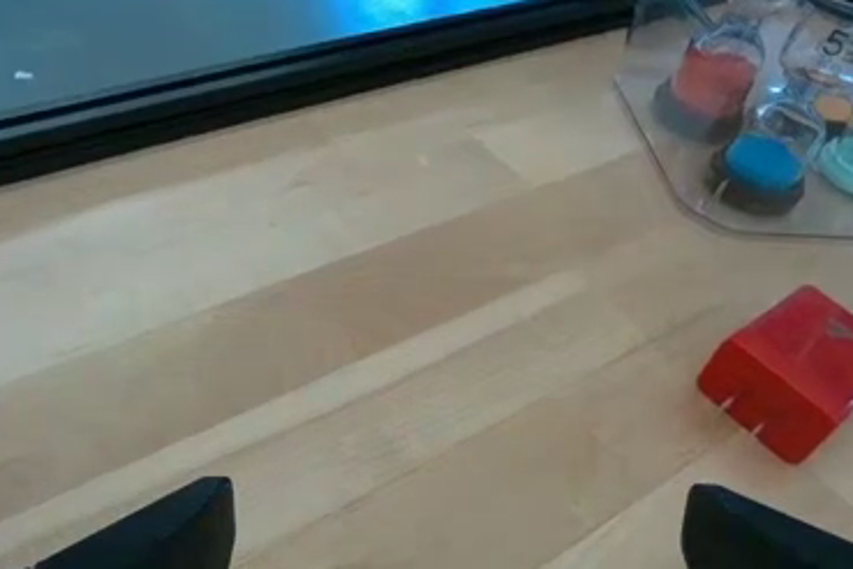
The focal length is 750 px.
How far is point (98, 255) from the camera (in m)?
0.281
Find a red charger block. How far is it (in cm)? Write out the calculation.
Position in the image: (798, 366)
Edges: (751, 321), (848, 414)
Size in the image = sqrt((848 - 751)^2 + (414 - 321)^2) = 134 px
Physical size: about 4.4 cm
Depth = focal length * physical size / size in the image = 750 * 4.4 / 134 = 24.6 cm
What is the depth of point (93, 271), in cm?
27.6
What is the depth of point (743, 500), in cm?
9.7
